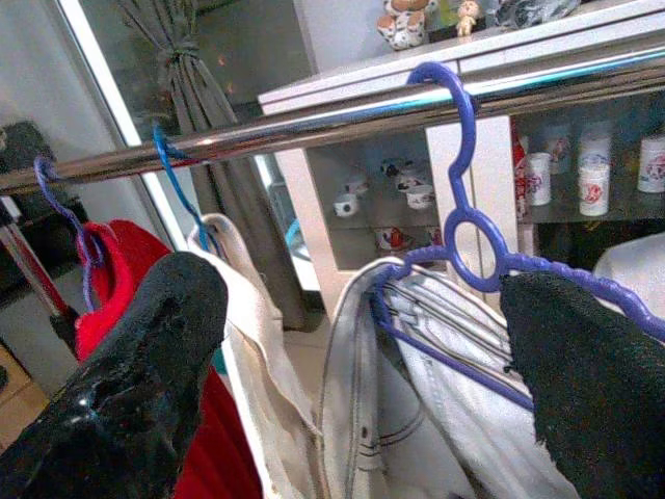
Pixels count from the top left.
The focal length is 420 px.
The estimated depth of the spot at (x=384, y=19) from the camera is 88.3 centimeters.
From the viewpoint of this photo, the spot at (x=583, y=458) is 7.3 centimeters away.
Seen from the camera, the spot at (x=422, y=36) lies at a depth of 85.1 centimeters.
In terms of distance to the camera, between the spot at (x=198, y=84) and the spot at (x=315, y=201) the larger belongs to the spot at (x=198, y=84).
From the lens, the spot at (x=169, y=405) is about 6.9 centimeters away.
Measured point to point, the spot at (x=583, y=458) and the spot at (x=422, y=36) are 91.4 centimeters apart.
